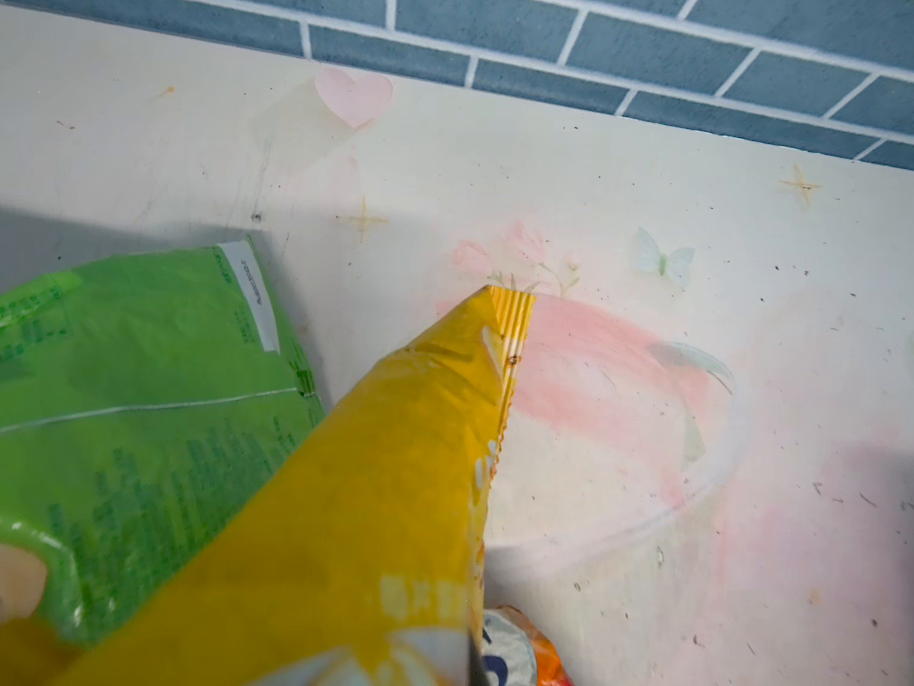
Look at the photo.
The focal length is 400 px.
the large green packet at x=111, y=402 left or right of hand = Left.
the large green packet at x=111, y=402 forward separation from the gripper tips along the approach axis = 44 millimetres.
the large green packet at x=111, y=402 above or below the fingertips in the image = Above.
